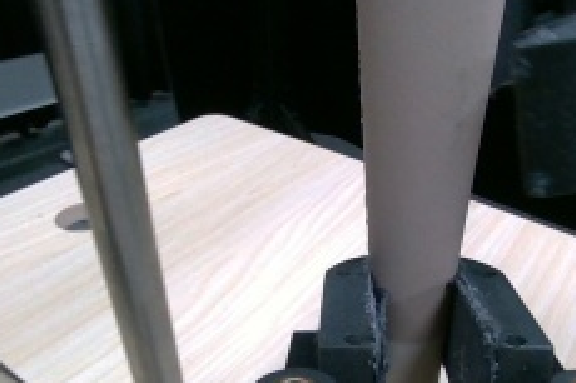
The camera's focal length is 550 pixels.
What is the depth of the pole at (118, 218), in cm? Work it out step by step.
Actual size ≈ 1.7 cm
Endpoints: (91, 225), (149, 211)
Apparent size = sqrt((149 - 91)^2 + (225 - 211)^2) = 60 px
Distance = focal length * actual size / apparent size = 550 * 1.7 / 60 = 15.6 cm
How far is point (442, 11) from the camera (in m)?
0.062
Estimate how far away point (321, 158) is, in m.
0.605
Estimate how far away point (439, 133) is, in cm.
7.0
